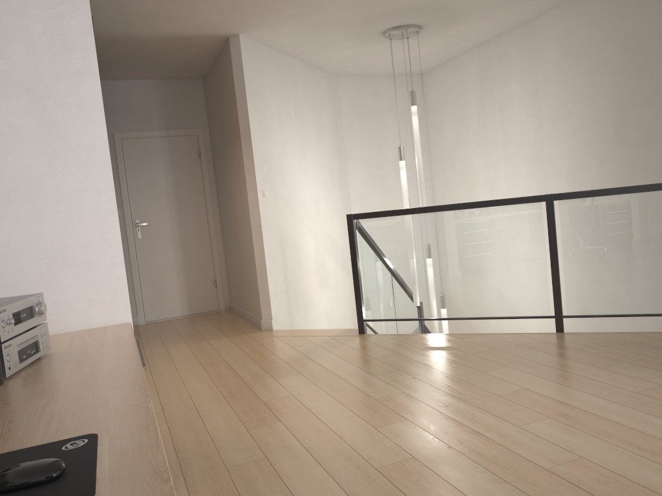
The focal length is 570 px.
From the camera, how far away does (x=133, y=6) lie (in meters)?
4.23

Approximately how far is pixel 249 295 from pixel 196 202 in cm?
152

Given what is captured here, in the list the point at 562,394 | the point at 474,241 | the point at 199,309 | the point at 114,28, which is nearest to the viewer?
the point at 562,394

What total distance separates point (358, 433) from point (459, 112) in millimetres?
5131

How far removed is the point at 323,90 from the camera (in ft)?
22.2

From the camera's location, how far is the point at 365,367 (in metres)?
3.78

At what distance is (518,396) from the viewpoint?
2.96m

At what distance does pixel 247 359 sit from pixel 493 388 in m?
1.95

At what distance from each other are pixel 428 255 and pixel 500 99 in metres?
2.65

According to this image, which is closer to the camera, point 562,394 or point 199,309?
point 562,394

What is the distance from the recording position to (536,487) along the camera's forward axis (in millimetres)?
2058

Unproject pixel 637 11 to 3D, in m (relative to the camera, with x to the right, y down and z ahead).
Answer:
(2.44, -1.89, 4.58)

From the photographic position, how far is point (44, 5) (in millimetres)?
1903

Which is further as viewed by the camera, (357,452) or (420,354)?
(420,354)

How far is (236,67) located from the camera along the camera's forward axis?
5.18m

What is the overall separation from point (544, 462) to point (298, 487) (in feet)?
3.18

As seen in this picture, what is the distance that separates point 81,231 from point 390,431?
1.63m

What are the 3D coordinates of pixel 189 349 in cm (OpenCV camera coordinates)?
(-121, 87, 488)

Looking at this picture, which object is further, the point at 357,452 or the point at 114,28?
the point at 114,28

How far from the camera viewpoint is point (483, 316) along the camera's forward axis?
437 centimetres

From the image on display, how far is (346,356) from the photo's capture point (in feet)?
13.5

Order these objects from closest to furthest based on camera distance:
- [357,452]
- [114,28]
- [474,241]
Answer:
[357,452] → [474,241] → [114,28]

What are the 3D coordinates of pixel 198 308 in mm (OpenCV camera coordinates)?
(-1532, 700, 6642)
